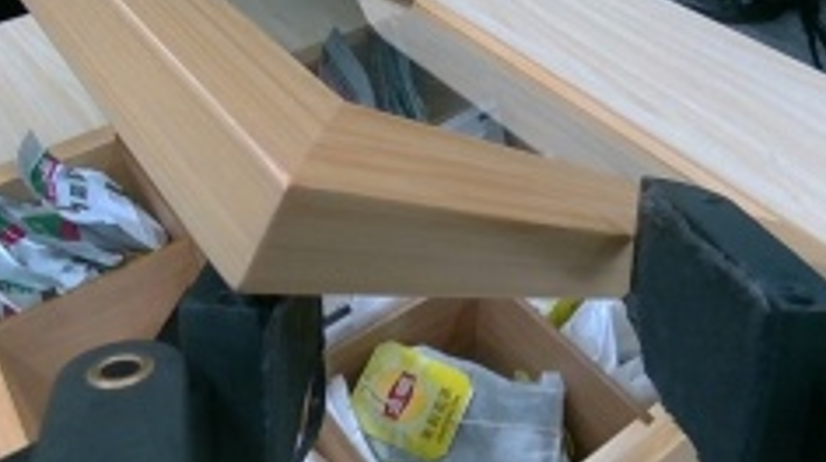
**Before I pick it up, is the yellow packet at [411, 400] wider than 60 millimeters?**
No.

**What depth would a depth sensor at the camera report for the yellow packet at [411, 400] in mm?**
224 millimeters.

